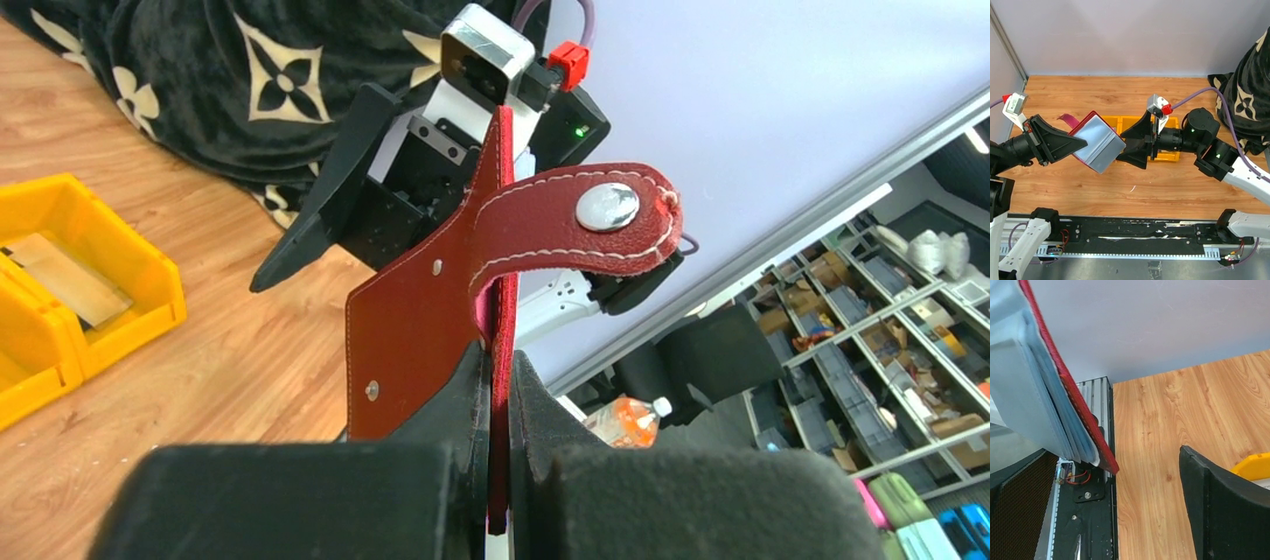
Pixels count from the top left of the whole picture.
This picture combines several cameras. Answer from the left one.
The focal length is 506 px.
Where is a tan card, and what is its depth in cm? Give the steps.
Pixel: (65, 278)
Edges: (27, 237), (113, 316)
Span in pixels = sqrt((113 - 27)^2 + (316 - 237)^2) = 117 px
Actual span ≈ 11.6 cm
Distance from the camera = focal length * actual span / span in pixels = 506 * 11.6 / 117 = 50.2 cm
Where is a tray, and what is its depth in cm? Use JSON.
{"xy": [117, 262], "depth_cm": 53.2}
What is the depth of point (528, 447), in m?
0.07
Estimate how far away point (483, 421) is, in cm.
9.0
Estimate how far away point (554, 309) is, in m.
0.64
